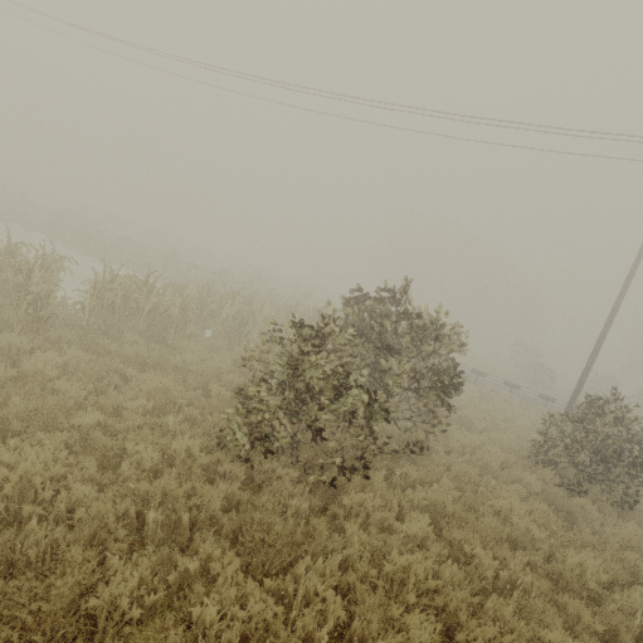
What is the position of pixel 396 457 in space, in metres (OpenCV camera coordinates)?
(1.80, 3.20, 9.20)

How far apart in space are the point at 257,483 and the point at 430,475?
3.66 metres

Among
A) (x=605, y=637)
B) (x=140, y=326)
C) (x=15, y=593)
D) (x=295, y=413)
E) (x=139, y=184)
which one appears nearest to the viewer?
(x=15, y=593)

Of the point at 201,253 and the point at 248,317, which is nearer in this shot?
the point at 248,317

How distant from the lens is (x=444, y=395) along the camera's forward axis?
8.35 m

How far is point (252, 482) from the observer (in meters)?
6.47

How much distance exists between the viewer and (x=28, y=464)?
4.39 metres

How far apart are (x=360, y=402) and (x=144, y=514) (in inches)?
128

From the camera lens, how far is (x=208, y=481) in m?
6.15

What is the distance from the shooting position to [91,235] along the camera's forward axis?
84.4 feet

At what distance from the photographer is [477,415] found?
46.5ft

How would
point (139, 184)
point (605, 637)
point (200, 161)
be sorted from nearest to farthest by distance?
point (605, 637) < point (139, 184) < point (200, 161)

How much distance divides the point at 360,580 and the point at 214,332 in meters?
10.2

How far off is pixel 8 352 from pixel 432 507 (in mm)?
8585

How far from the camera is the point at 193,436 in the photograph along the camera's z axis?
6.66m

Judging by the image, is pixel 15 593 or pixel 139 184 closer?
pixel 15 593

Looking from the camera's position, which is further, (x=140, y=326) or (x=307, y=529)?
(x=140, y=326)

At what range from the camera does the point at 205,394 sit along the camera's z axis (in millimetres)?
9076
